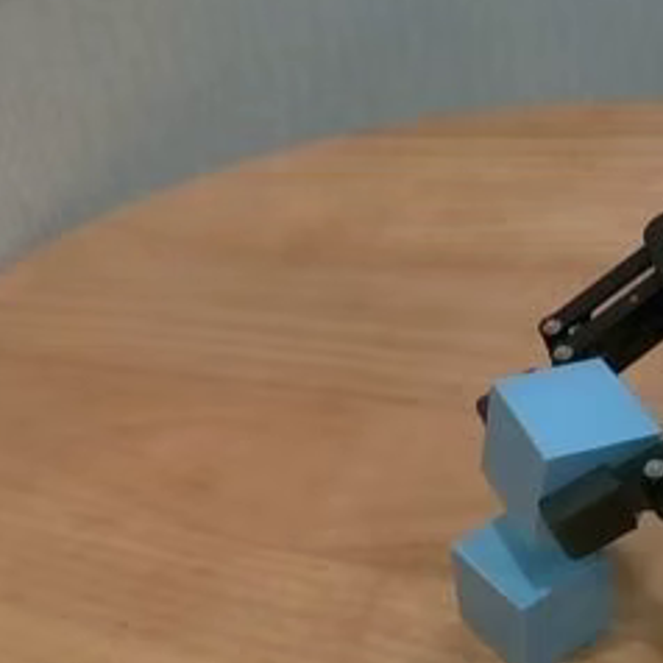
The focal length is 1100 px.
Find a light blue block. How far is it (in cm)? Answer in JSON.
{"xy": [533, 603], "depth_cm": 27.8}
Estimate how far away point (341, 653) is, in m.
0.318
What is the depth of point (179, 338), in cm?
46.0
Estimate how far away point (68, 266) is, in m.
0.531
